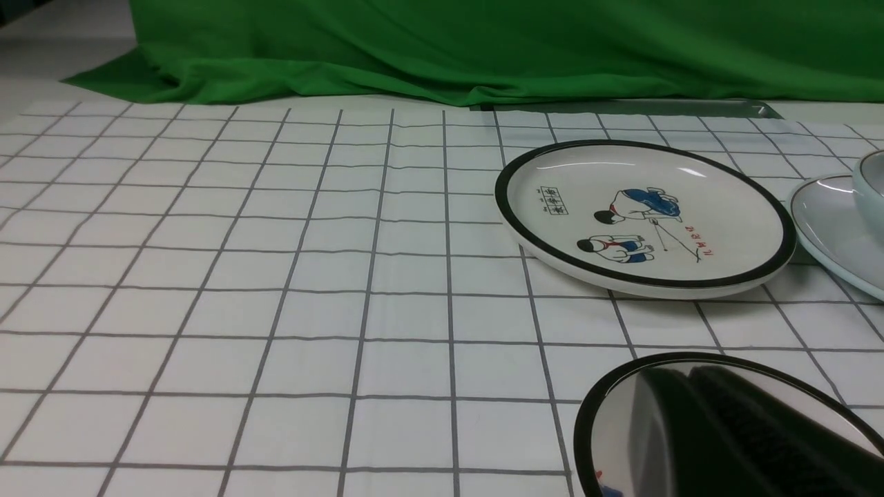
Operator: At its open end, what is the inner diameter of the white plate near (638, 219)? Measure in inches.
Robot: 7.0
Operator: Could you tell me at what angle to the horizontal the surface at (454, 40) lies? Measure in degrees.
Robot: 85
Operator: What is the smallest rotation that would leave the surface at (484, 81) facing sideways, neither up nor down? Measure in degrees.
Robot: 64
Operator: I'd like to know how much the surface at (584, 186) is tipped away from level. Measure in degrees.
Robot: 5
